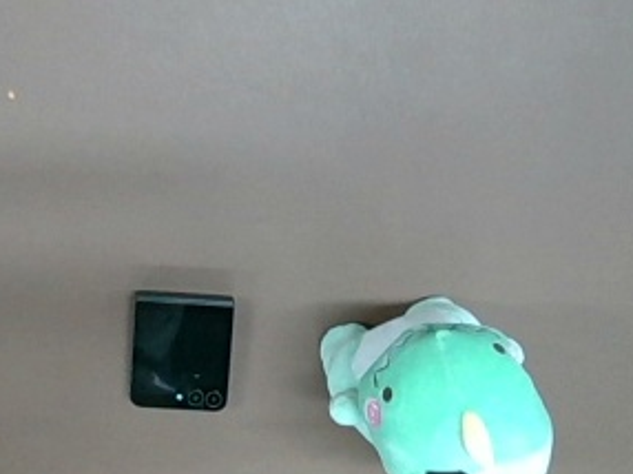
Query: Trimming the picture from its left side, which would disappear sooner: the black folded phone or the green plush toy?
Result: the black folded phone
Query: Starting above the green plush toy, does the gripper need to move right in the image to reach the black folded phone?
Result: no
